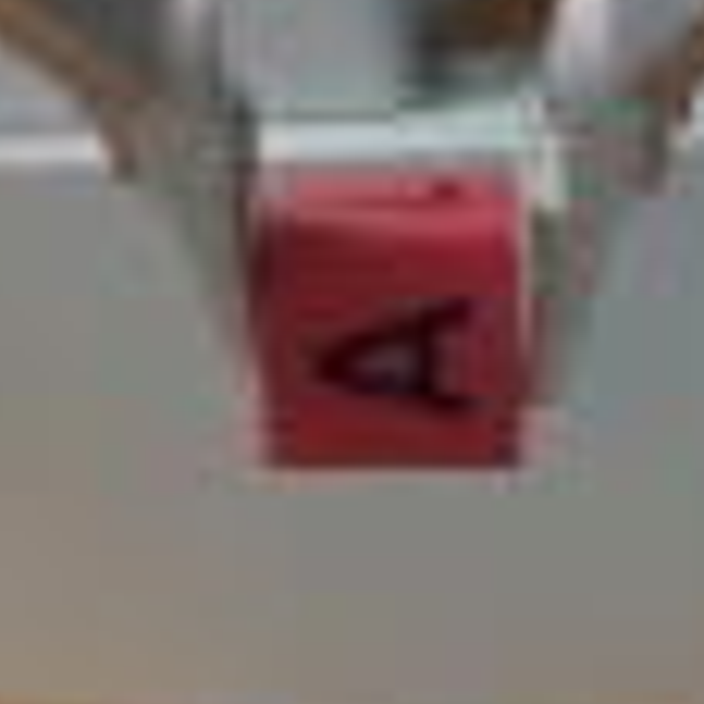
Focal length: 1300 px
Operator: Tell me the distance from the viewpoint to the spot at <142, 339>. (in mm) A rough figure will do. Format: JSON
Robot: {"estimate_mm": 333}
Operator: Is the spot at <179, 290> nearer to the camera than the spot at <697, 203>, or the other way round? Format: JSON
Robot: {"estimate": "spot at <697, 203>"}
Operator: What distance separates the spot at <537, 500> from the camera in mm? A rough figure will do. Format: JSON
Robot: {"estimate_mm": 332}
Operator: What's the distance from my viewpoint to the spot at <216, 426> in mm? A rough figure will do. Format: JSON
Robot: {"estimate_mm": 344}
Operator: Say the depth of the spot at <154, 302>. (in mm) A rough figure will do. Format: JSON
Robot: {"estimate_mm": 325}
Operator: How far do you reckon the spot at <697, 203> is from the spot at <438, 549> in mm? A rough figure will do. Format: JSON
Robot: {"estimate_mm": 124}
